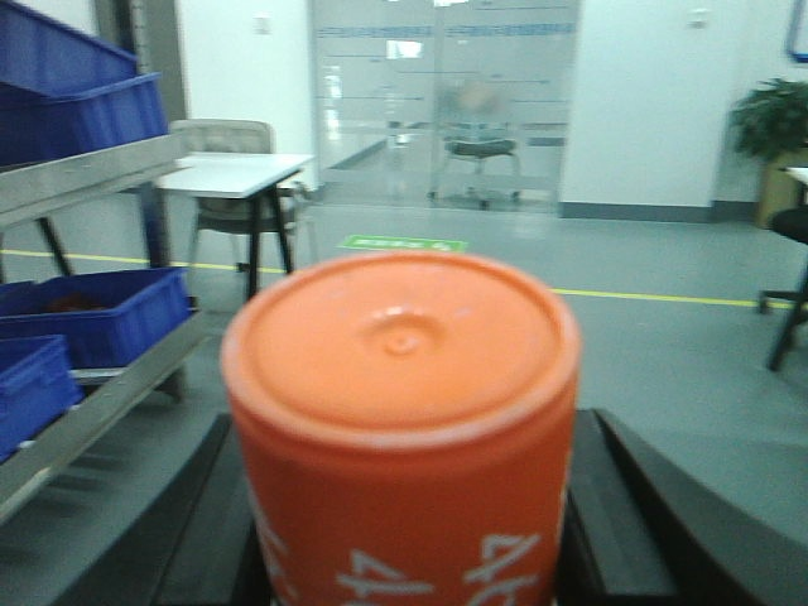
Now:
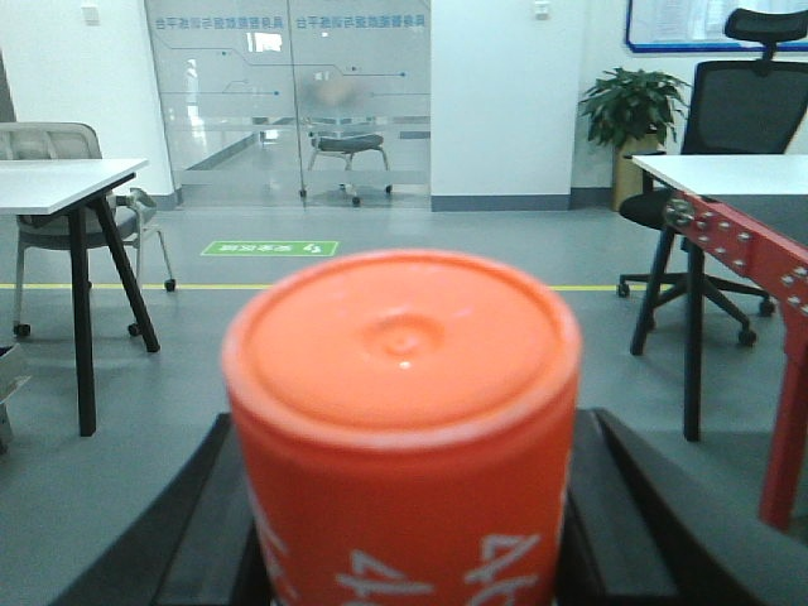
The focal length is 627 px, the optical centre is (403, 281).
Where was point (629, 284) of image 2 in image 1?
[769, 301]
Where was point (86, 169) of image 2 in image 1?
[264, 162]
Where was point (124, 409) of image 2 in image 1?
hidden
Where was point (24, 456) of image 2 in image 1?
[196, 404]
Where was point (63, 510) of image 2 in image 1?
hidden
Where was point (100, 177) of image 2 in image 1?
[276, 169]
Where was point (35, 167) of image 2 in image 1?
[223, 158]
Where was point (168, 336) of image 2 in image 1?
hidden
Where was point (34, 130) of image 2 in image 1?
[220, 126]
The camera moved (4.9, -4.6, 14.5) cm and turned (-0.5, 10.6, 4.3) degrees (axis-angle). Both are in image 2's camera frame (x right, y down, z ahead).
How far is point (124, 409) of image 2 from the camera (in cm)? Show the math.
Same point in image 1: hidden, so can't triangulate
Depth ≈ 211.2 cm
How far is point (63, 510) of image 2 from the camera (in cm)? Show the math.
Same point in image 1: hidden, so can't triangulate
Depth ≈ 165.2 cm
